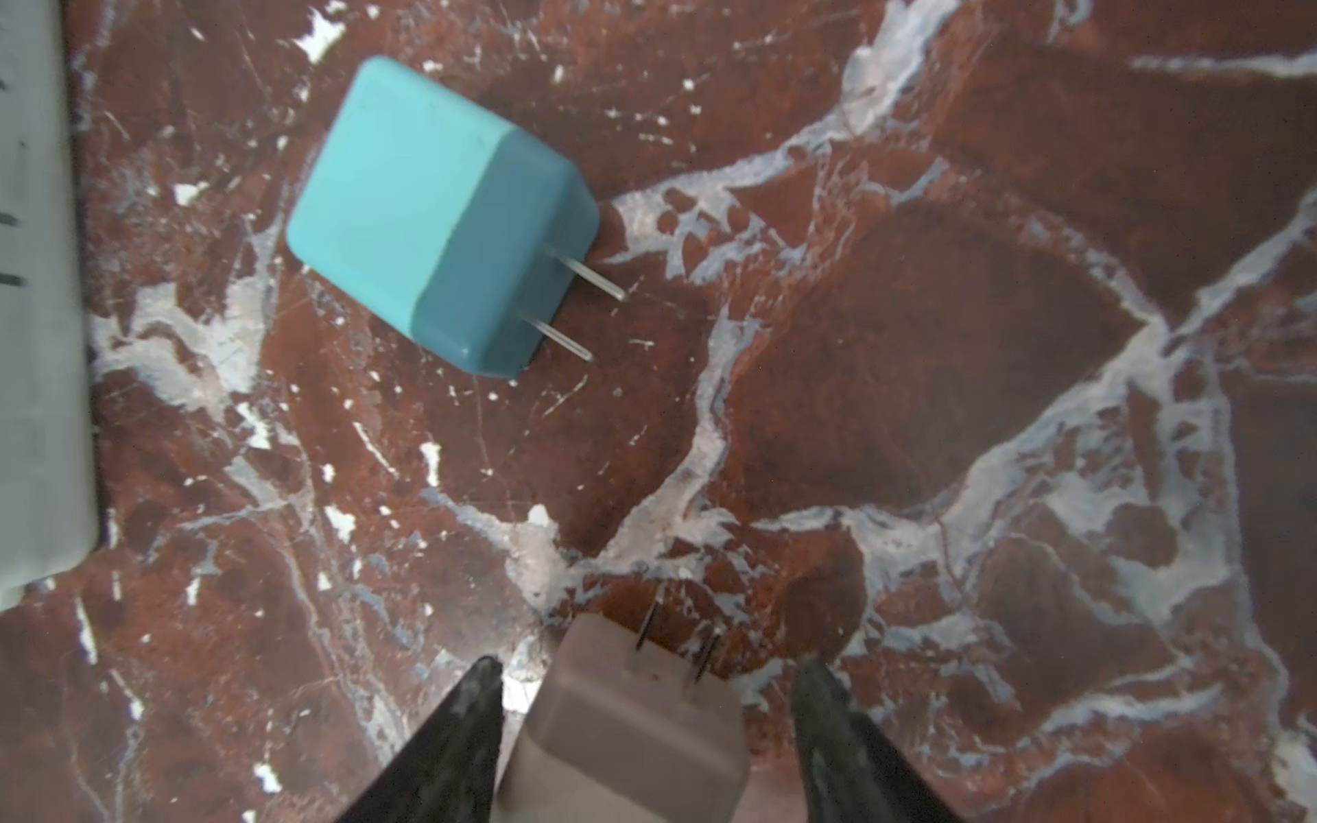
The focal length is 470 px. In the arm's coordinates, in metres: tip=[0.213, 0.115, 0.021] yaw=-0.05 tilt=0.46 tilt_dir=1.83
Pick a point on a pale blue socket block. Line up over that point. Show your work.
Pale blue socket block: at (436, 204)
Where the gripper would land: (635, 680)
Gap right in the image ≈ -0.035 m
Gap up in the image ≈ 0.086 m
Image right, in the arm's axes = (cos(yaw), sin(yaw)) = (cos(-0.05), sin(-0.05)) = (0.999, -0.050)
Image up, in the arm's axes = (-sin(yaw), cos(yaw)) = (0.050, 0.999)
Move = gap right × image right + gap up × image up = -0.035 × (0.999, -0.050) + 0.086 × (0.050, 0.999) = (-0.031, 0.088) m
Goal = tip + move = (0.213, 0.115) + (-0.031, 0.088) = (0.182, 0.203) m
Length of the move = √((-0.031)² + 0.088²) = 0.093 m
Already lined up (within 0.02 m)? 0.093 ≥ 0.02, so no
